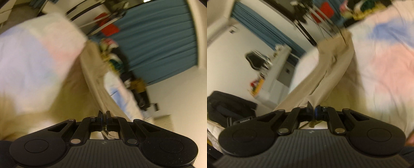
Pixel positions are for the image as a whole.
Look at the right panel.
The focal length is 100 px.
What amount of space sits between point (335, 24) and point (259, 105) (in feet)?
5.547

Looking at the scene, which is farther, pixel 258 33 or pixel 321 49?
pixel 258 33

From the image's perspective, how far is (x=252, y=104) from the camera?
1.086 meters

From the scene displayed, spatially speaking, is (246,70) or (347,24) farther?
(246,70)

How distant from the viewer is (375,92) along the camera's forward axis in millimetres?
268

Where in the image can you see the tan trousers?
(331, 72)

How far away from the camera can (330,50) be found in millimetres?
527

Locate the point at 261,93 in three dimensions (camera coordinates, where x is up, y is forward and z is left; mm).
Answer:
(-184, 1199, 705)

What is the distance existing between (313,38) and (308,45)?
24.0cm

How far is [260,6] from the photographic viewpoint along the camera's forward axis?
49.49 inches

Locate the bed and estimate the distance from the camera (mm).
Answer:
[381, 67], 289 mm

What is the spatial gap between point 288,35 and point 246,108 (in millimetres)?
1570

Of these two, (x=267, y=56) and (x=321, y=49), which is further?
(x=267, y=56)

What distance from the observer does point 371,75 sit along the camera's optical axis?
1.008 feet

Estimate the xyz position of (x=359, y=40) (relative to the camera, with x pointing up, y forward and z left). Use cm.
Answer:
(21.9, 44.4, -25.7)

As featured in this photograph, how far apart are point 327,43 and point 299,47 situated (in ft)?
4.999

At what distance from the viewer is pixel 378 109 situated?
235 mm

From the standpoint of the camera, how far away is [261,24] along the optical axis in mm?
1508

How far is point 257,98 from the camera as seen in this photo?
131.2 cm
